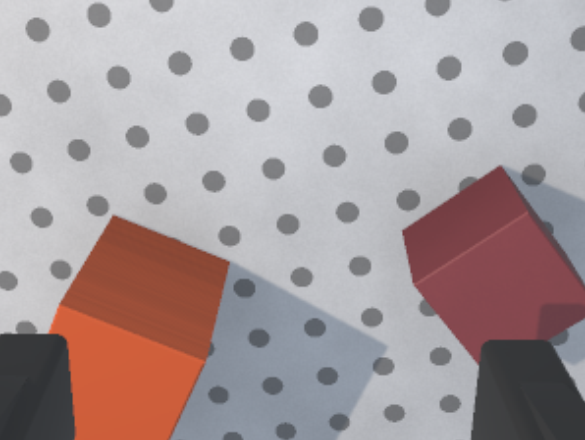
* **the block located at [128, 372] depth (from camera):** 7.1 in
* **point [16, 215] depth (from camera):** 8.7 in
* **point [110, 36] depth (from camera):** 7.9 in
* **point [40, 270] depth (from camera):** 9.0 in
* **point [491, 321] depth (from camera):** 7.6 in
* **point [291, 126] depth (from camera):** 8.2 in
